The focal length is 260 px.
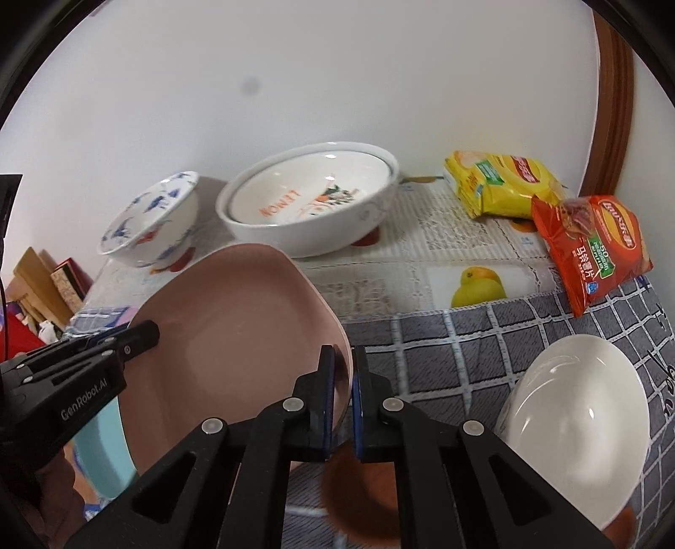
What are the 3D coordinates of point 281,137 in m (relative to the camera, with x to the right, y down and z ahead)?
(-0.087, -0.211, 0.314)

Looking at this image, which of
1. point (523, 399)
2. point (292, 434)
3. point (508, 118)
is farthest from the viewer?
point (508, 118)

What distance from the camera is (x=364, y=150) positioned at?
0.294 m

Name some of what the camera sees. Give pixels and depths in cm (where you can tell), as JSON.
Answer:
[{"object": "yellow snack bag", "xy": [502, 186], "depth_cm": 23.5}, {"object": "pink plate", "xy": [236, 329], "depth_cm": 14.8}, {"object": "white plate", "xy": [582, 422]}, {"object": "red snack bag", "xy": [599, 249]}]

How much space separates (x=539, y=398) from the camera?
9.5 cm

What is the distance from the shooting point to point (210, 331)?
5.93 inches

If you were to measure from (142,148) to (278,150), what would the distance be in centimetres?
24.5

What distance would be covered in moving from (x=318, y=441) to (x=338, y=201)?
0.283 meters

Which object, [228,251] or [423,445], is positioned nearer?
[423,445]

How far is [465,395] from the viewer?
0.151 m

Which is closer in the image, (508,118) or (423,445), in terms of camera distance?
(423,445)

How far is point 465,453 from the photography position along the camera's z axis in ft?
0.173

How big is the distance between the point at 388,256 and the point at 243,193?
0.616 feet

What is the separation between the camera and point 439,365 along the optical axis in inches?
6.68

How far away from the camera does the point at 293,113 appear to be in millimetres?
290

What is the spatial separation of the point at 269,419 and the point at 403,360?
5.11 inches

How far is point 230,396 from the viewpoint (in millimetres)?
130

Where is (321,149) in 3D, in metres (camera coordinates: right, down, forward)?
(-0.029, -0.187, 0.317)
